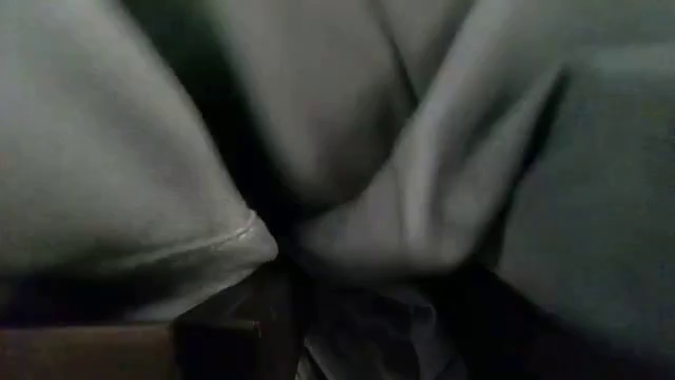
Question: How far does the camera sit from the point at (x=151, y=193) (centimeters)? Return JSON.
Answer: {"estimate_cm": 6.5}

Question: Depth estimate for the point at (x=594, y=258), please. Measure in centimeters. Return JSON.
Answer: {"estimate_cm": 5.9}

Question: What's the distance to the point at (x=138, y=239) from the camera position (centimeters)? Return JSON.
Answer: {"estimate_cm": 6.7}

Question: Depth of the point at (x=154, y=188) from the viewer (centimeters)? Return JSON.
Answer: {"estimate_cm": 6.5}

